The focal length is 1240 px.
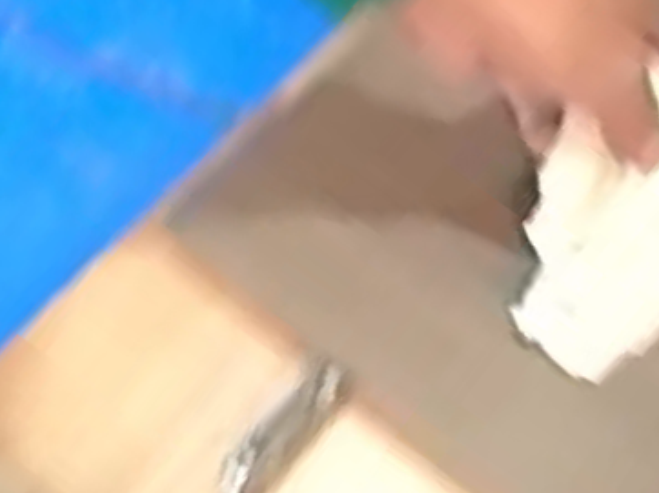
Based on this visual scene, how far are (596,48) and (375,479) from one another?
24.7cm

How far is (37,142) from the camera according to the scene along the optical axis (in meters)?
1.39

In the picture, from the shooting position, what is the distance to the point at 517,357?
1.815 feet

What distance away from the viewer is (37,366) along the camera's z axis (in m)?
0.58

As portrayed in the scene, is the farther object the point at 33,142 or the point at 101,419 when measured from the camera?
the point at 33,142

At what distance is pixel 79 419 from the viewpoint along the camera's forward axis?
568 millimetres

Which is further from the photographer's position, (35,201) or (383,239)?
(35,201)

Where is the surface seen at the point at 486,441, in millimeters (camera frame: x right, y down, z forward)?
(71, 87, 553)

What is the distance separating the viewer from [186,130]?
4.533 feet

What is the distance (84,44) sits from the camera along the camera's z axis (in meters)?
1.42

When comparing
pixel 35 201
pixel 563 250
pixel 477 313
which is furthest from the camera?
pixel 35 201

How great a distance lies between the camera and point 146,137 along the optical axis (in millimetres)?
1386

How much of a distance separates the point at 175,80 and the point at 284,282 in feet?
2.80

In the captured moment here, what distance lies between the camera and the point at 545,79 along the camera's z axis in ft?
1.59

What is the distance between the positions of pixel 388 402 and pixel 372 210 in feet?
0.30

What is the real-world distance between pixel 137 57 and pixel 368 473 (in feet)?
2.95

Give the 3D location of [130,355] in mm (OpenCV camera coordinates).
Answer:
(-92, 51, 581)

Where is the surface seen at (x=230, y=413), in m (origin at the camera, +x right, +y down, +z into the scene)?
(-0.045, 0.076, 0.565)

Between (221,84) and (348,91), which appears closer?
(348,91)

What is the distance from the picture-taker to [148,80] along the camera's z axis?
140.0 centimetres

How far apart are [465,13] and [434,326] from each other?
0.526ft

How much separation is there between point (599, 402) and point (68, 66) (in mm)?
1006

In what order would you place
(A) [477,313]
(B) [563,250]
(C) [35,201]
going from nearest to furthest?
(B) [563,250] → (A) [477,313] → (C) [35,201]
